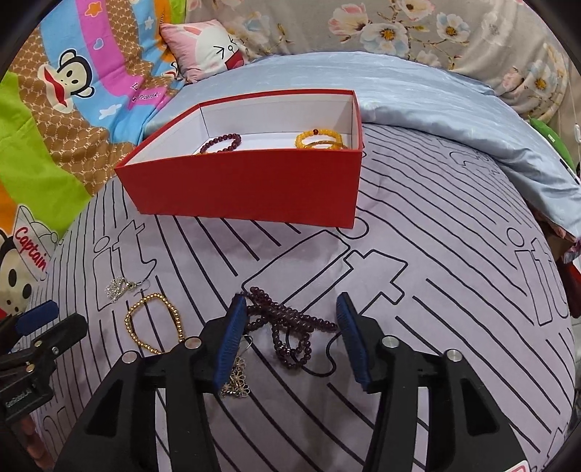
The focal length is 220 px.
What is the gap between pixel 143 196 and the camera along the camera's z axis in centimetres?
19.0

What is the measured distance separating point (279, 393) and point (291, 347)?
2.8 cm

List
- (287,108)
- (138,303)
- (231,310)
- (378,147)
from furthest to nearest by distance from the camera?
(287,108)
(378,147)
(138,303)
(231,310)

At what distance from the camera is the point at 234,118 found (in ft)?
0.950

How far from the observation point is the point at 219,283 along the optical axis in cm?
15.1

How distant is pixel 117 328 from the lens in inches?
5.18

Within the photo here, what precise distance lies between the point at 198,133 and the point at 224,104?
6.0cm

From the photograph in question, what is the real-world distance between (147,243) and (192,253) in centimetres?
6.0

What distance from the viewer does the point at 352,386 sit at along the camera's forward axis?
10.2cm

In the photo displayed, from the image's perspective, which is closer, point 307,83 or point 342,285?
point 342,285

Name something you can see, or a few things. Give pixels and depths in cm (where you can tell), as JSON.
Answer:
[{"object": "silver flower earring", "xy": [122, 287], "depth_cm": 15.6}, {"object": "gold bead bracelet", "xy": [154, 323]}, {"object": "light blue satin cover", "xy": [435, 98], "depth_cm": 34.5}, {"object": "yellow bead bracelet", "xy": [319, 140]}, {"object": "dark red bead bracelet", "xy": [222, 142]}, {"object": "gold earring", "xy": [238, 381], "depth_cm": 10.9}]

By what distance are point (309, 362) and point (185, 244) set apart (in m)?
0.135

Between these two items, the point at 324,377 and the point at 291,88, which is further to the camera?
the point at 291,88

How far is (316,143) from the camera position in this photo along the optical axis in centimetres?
26.2

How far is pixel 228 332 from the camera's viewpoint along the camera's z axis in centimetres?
8.6

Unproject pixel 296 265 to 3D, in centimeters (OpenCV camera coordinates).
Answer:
(0.3, 1.5, 15.3)

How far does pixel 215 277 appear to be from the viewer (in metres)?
0.154

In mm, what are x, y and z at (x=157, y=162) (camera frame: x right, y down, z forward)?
(-107, -66, 149)
